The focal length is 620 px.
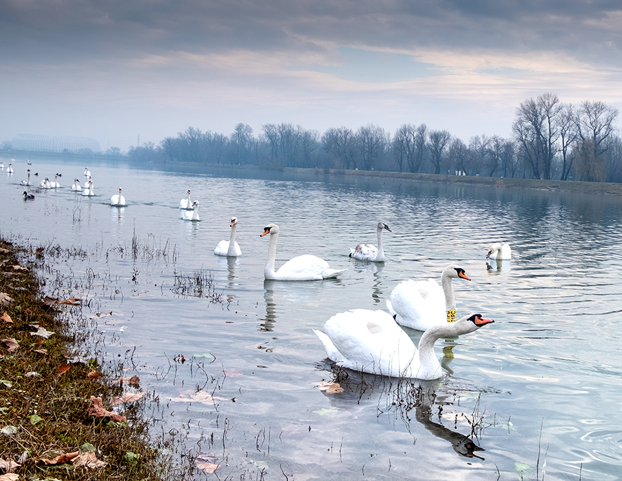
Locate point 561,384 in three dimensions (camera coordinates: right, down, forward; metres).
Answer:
(3.33, 1.91, 8.20)

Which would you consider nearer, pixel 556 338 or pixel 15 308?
pixel 15 308

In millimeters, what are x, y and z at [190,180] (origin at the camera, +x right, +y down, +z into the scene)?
(-15049, -7524, 77125)

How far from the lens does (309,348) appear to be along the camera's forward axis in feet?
30.6

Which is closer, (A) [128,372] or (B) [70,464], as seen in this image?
(B) [70,464]

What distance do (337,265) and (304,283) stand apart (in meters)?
3.14

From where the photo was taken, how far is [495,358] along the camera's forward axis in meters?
9.27

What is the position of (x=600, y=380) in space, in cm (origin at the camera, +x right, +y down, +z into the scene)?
(393, 190, 838)

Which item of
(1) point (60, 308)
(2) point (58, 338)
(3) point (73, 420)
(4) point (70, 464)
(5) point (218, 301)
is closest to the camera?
(4) point (70, 464)

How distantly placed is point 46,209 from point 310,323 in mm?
21459

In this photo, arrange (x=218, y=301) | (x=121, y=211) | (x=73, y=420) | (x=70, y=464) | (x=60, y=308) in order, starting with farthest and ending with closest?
1. (x=121, y=211)
2. (x=218, y=301)
3. (x=60, y=308)
4. (x=73, y=420)
5. (x=70, y=464)

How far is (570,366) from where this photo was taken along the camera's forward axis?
29.5 feet

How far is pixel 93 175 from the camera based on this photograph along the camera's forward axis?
7894 centimetres

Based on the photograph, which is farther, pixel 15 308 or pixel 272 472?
pixel 15 308

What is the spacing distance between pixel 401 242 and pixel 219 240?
22.8ft

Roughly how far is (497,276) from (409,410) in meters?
10.8

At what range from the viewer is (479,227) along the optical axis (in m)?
31.5

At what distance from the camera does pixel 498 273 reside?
57.6 ft

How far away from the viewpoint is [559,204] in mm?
55594

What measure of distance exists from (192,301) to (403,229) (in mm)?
17927

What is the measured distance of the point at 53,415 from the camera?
5242 millimetres

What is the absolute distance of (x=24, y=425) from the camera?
4.82m

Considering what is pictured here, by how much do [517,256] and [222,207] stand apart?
19.9 metres
